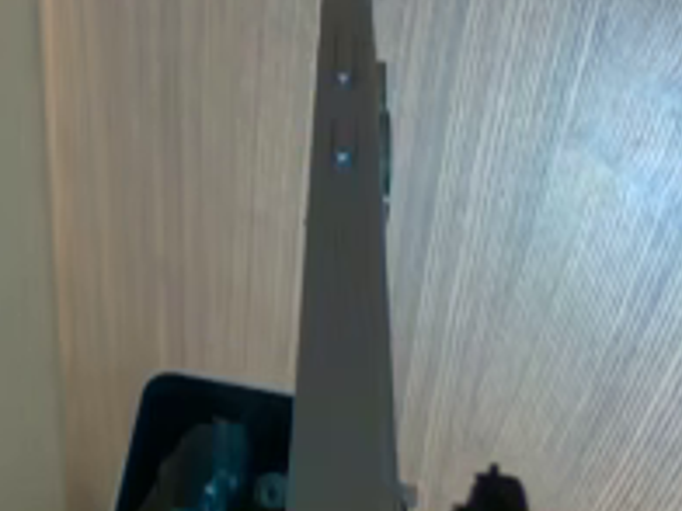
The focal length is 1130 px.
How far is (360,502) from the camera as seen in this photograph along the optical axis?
87 millimetres

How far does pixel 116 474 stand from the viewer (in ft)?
2.584

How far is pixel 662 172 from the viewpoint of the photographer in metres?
0.366

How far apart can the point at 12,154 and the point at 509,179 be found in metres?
0.311

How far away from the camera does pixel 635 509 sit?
17.88 inches

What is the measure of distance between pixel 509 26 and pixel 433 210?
9.4 cm

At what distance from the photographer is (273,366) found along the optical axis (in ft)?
1.915

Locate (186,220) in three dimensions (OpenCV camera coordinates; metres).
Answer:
(-0.078, -0.018, 0.569)

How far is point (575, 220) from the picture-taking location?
0.400m

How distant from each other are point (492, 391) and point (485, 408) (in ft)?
0.039

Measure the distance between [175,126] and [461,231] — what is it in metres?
0.164

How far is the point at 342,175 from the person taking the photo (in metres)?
0.130

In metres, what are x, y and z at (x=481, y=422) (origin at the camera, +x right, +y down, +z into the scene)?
(0.061, 0.071, 0.491)

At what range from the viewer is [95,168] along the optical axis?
0.604m

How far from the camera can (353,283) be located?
0.112 metres

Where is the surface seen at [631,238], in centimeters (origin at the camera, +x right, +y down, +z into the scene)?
(10.0, -0.6, 38.7)

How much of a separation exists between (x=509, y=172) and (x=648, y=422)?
0.108 metres

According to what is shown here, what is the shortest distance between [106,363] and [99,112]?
19.8cm
